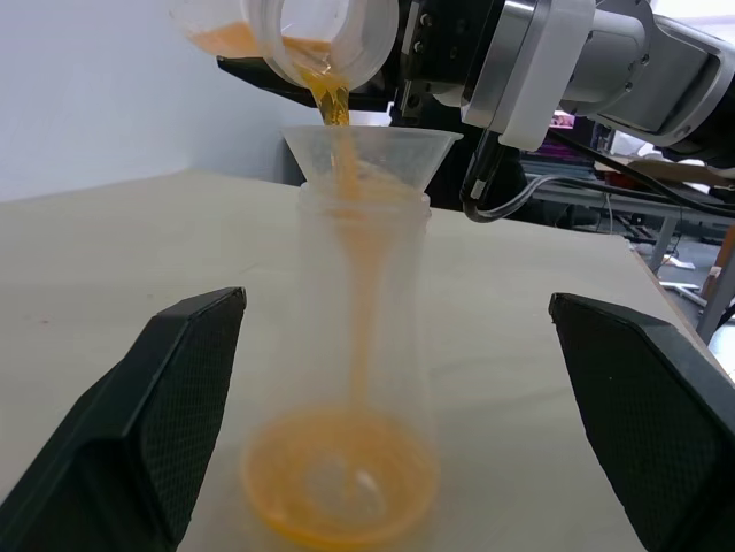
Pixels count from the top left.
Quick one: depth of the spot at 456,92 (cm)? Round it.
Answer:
19 cm.
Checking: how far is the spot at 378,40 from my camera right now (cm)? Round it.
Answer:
17 cm.
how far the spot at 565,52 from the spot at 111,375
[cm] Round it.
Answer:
15 cm.
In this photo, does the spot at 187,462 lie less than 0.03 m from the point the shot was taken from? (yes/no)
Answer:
No.
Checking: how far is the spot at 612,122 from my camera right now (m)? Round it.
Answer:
0.24 m.
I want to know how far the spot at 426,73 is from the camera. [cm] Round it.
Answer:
18 cm.
